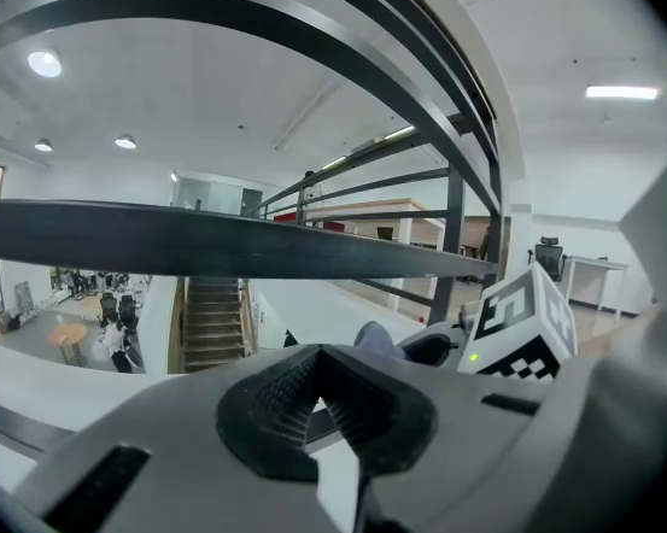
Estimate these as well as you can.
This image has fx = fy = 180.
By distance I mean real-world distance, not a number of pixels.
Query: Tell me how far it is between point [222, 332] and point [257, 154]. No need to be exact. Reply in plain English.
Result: Straight line: 541 centimeters.
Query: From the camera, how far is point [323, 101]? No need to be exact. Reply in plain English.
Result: Close to 299 centimeters.
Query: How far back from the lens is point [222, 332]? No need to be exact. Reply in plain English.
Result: 333 centimeters from the camera.
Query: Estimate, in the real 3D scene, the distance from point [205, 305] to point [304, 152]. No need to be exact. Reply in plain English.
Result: Around 555 centimeters, point to point.
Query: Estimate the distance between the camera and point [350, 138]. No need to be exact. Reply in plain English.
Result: 437 centimeters.
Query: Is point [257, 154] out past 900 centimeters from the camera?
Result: Nope.
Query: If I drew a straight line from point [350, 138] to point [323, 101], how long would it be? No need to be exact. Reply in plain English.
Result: They're about 153 centimeters apart.
